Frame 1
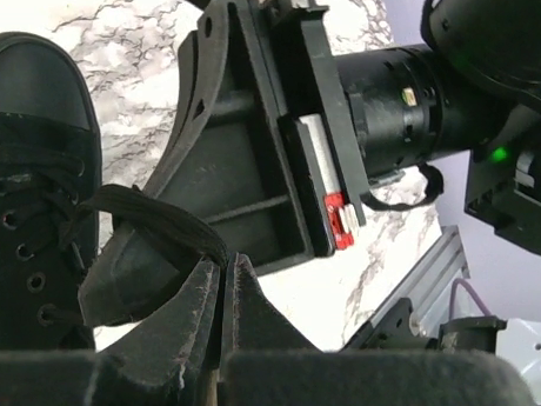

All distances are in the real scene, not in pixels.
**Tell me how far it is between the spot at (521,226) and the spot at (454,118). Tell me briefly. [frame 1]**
Somewhere around 6.0 centimetres.

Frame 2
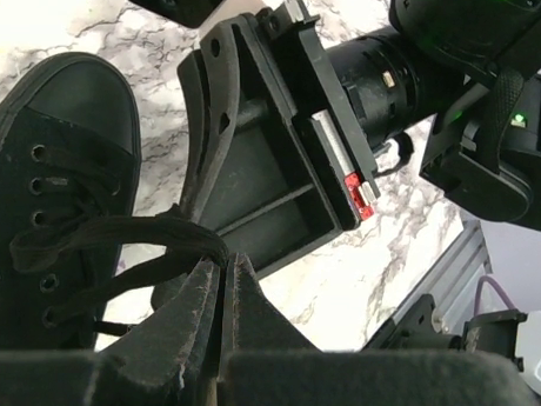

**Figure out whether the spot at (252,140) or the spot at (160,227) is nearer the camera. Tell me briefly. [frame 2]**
I'd say the spot at (160,227).

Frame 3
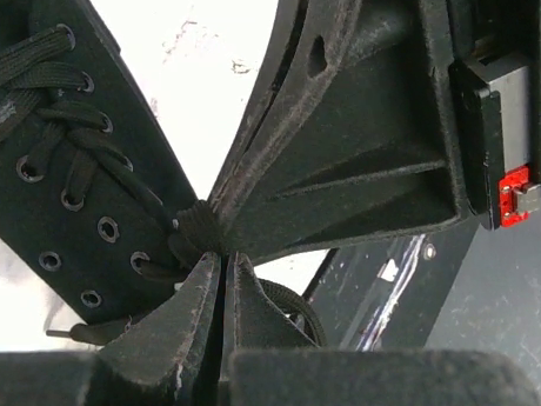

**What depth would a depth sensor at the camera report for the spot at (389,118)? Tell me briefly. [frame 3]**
I'd say 13.5 centimetres.

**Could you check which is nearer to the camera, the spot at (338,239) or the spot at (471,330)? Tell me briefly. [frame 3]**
The spot at (338,239) is the nearer one.

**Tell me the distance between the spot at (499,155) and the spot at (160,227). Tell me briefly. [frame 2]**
Approximately 18.2 centimetres.

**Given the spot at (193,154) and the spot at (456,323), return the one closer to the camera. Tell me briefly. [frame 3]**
The spot at (193,154) is closer to the camera.

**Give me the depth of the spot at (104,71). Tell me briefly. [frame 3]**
Around 19.2 centimetres.

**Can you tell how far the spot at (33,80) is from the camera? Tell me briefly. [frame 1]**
Looks like 24.9 centimetres.

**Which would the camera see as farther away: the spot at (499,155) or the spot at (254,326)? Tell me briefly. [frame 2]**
It would be the spot at (499,155).

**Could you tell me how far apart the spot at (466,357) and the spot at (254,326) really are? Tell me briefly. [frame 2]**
Roughly 5.8 centimetres in a straight line.

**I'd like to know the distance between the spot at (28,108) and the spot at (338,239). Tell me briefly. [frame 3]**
I get 10.7 centimetres.

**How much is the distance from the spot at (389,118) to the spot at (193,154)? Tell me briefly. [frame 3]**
Roughly 14.4 centimetres.

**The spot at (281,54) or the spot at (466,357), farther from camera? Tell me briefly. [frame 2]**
The spot at (281,54) lies farther out.

